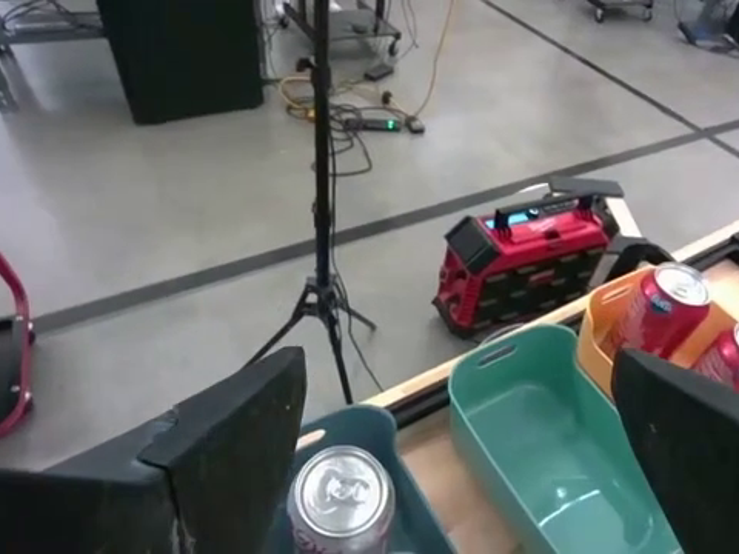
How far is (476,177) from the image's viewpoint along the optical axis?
7.266 feet

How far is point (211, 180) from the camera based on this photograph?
6.922ft

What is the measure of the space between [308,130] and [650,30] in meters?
3.161

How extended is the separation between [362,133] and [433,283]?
1039 millimetres

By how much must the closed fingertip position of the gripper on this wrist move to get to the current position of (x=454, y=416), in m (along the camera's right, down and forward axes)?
(0.050, 0.094, 0.294)

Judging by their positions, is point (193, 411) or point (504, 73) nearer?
point (193, 411)

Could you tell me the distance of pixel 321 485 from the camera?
30.1 centimetres

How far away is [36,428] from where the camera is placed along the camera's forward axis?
1333 millimetres

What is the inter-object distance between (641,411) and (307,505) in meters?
0.245

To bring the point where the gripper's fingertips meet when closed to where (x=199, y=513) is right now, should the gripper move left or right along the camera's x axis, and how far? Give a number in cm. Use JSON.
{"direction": "left", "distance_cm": 4.3}

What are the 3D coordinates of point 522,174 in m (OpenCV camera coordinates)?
(0.711, -0.474, 2.254)

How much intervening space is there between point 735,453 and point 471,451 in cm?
35.3

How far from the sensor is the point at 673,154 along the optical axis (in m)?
2.460

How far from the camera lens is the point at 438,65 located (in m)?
3.043

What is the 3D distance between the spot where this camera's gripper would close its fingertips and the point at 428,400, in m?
0.367

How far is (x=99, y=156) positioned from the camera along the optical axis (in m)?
2.202

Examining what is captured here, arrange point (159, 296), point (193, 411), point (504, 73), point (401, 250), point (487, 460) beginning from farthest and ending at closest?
point (504, 73), point (401, 250), point (159, 296), point (487, 460), point (193, 411)

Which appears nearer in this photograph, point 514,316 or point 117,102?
point 514,316

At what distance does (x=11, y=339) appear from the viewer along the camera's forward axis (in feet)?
4.676

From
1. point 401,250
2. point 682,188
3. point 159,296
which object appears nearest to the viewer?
point 159,296

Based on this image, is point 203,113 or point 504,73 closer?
point 203,113

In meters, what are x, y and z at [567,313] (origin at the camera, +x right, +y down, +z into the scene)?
(0.223, 0.041, 0.543)

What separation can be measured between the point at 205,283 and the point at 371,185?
81.3 cm

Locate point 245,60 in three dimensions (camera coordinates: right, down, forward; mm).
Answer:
(-555, -982, 2326)

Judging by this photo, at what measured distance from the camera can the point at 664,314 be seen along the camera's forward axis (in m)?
0.432

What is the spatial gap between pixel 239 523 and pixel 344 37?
10.360 ft

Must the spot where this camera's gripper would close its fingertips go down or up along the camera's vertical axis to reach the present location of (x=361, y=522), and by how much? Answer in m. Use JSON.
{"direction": "down", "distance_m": 0.121}
